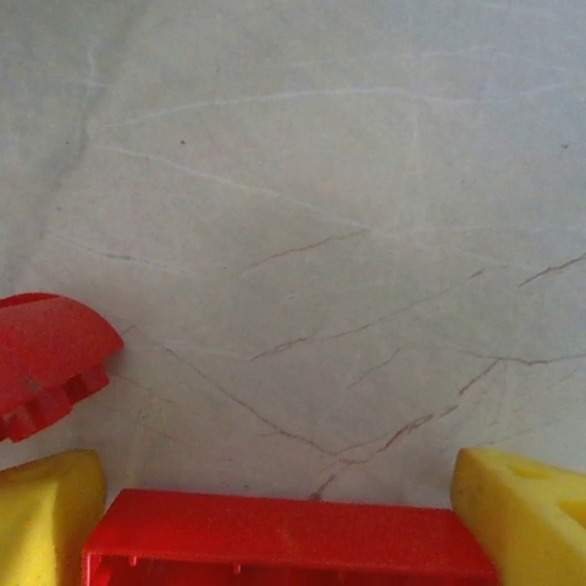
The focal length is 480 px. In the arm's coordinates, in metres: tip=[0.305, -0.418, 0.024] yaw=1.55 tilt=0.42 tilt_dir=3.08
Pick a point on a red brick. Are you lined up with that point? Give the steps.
Red brick: at (286, 542)
Spot straight below the gripper: (276, 476)
Error right in the image ≈ 0.001 m
Error up in the image ≈ -0.003 m
Image right, in the arm's axes = (cos(yaw), sin(yaw)) = (cos(1.55), sin(1.55)) = (0.021, 1.000)
Image up, in the arm's axes = (-sin(yaw), cos(yaw)) = (-1.000, 0.021)
Move = error right * image right + error up * image up = 0.001 * (0.021, 1.000) + (-0.003) * (-1.000, 0.021) = (0.003, 0.001) m
Goal = tip + move = (0.305, -0.418) + (0.003, 0.001) = (0.308, -0.417) m
Length of the move = sqrt(0.003^2 + 0.001^2) = 0.003 m
Lined up (within 0.02 m)? 0.003 < 0.02, so yes
